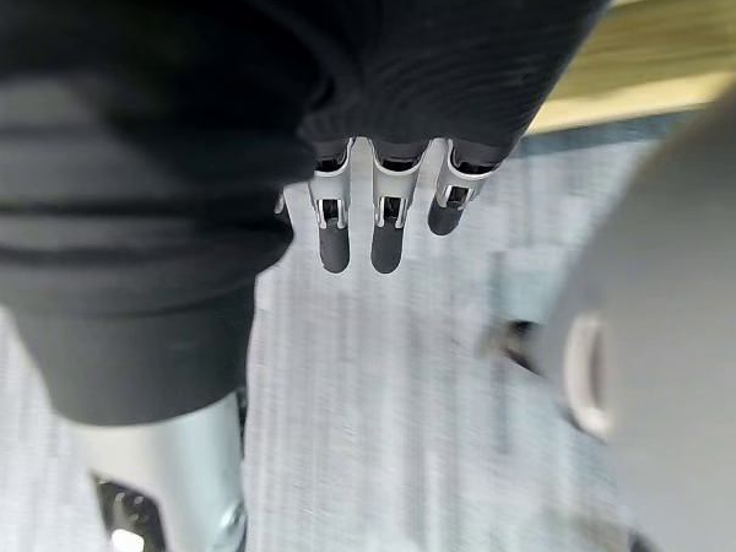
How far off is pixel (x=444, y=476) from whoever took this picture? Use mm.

545 mm

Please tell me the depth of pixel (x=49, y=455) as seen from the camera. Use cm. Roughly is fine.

87 cm

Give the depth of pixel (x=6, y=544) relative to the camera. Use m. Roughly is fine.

0.89 m

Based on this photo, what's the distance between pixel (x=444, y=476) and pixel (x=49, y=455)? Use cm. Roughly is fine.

95 cm

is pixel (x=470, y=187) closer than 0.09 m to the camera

no

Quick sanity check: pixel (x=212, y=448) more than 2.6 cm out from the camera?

yes

